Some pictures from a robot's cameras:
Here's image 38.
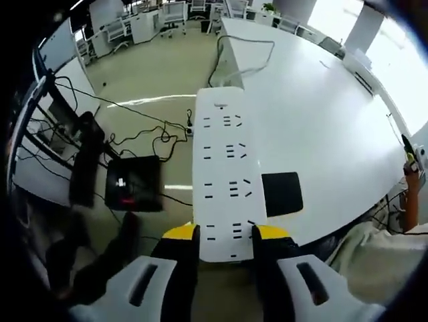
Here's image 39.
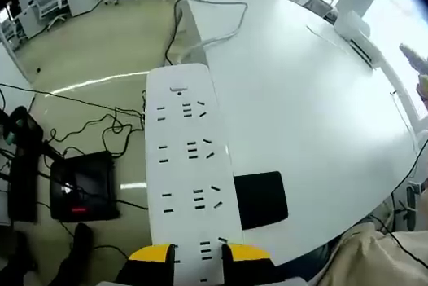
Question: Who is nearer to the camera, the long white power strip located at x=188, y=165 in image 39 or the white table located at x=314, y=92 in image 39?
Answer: The long white power strip.

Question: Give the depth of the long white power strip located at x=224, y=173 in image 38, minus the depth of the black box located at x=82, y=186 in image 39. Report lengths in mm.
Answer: -624 mm.

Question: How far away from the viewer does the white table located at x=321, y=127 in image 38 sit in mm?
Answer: 213 mm.

